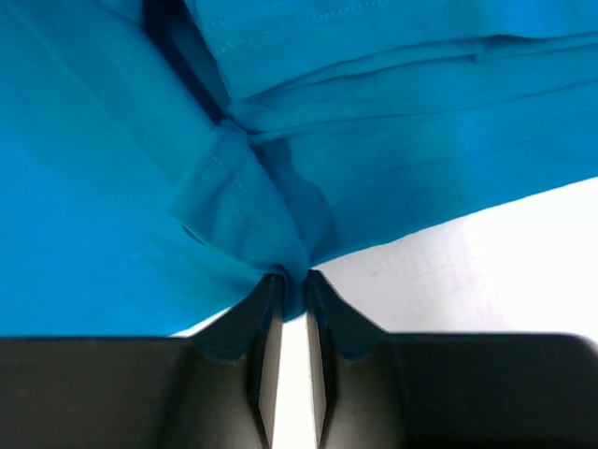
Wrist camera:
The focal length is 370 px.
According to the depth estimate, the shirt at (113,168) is 15 centimeters from the camera.
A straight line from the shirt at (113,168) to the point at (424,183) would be 13 centimeters long.
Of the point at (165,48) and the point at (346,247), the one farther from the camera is the point at (346,247).
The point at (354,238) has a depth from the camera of 16 centimeters.
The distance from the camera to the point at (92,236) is 16 centimeters.
